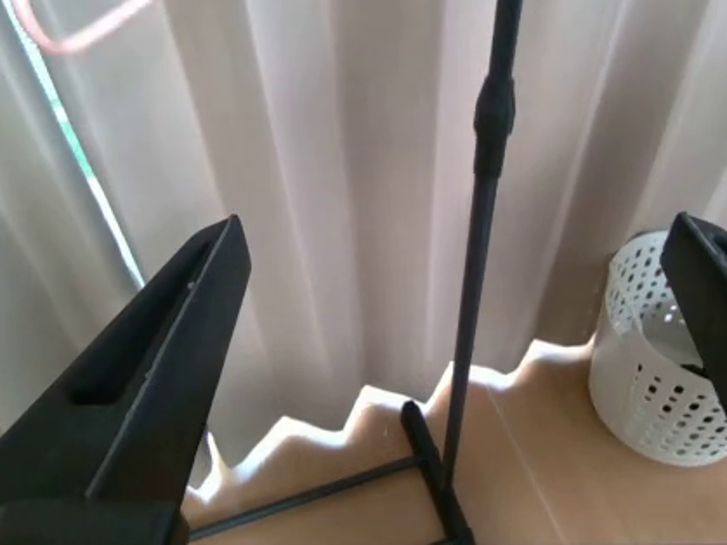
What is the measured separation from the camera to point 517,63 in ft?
2.40

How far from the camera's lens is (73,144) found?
59.6cm

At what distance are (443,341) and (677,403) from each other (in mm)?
421

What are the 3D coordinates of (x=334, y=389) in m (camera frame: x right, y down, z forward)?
(-0.051, 0.211, 1.047)

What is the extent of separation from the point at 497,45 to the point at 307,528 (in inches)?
35.64

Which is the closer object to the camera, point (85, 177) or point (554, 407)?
point (85, 177)

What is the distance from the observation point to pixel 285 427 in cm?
117.3

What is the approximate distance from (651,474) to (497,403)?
13.00 inches

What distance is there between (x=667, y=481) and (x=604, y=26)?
2.852 feet

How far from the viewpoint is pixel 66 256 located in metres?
0.71

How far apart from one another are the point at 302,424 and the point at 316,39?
774 mm

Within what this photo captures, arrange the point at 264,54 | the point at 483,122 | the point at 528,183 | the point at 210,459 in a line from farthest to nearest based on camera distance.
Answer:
the point at 210,459, the point at 528,183, the point at 264,54, the point at 483,122

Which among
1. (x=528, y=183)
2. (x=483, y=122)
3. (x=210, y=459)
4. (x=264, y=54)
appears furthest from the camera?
(x=210, y=459)

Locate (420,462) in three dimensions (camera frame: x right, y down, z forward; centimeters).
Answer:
(11.3, 36.8, 110.7)

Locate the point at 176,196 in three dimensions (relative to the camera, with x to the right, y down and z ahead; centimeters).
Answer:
(-22.3, -9.1, 70.4)

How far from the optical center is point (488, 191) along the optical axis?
0.53 metres

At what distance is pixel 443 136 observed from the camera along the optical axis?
716 mm

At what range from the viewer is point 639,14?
696 mm

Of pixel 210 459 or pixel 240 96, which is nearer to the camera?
pixel 240 96

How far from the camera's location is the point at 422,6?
593 mm

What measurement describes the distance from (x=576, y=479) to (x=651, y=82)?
0.74 meters

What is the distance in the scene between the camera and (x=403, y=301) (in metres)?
0.96

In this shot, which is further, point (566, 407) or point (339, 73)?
point (566, 407)
